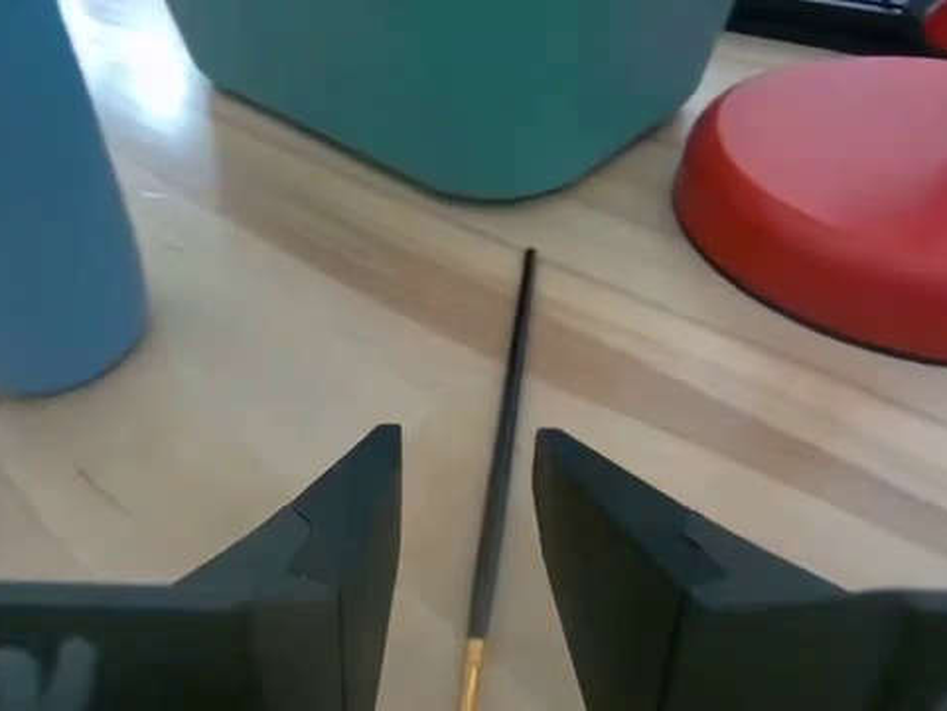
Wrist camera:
### Is the black paintbrush located at (506, 413) right of the gripper or left of it?
right

